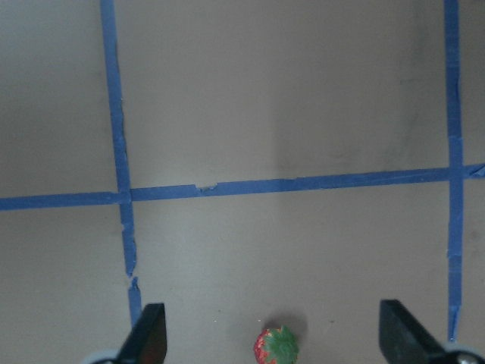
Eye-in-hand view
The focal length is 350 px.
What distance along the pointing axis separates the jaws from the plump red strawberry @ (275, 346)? 8.0 centimetres
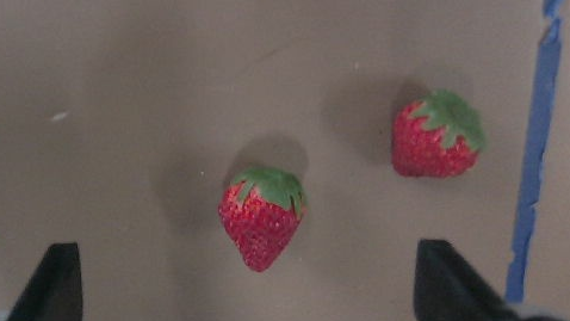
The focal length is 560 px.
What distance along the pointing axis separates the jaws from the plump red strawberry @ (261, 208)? 3.8 centimetres
